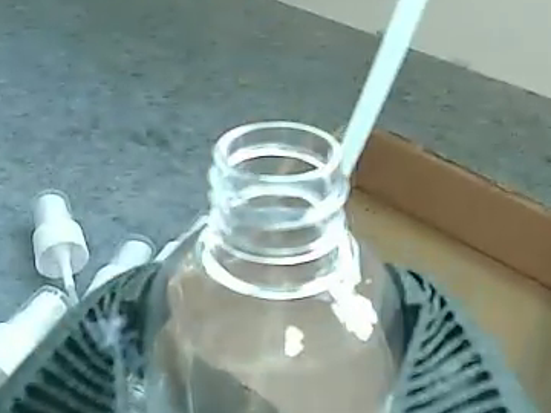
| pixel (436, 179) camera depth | 34cm |
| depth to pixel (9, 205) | 35cm |
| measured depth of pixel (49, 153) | 39cm |
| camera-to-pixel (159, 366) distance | 10cm |
